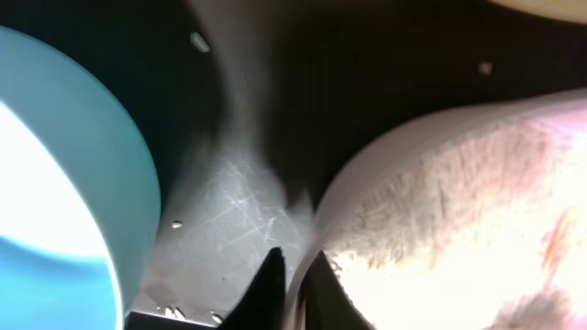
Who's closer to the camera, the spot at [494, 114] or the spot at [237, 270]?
spot at [494, 114]
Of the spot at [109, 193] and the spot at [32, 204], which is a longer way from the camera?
spot at [32, 204]
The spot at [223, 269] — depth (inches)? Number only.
4.8
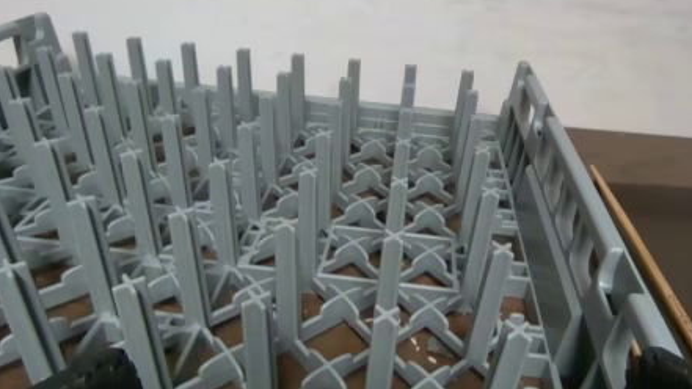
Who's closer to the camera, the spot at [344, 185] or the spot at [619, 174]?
spot at [344, 185]
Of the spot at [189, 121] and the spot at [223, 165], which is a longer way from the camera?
spot at [189, 121]
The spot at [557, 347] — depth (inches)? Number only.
10.7
